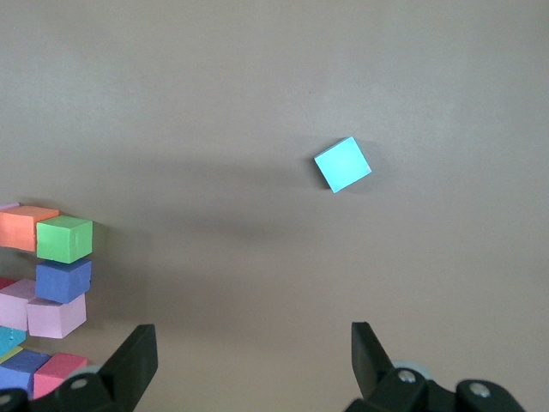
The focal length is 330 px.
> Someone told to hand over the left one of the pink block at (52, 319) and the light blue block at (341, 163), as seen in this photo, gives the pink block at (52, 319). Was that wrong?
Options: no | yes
no
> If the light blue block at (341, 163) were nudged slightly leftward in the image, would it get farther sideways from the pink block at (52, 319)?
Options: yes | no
no
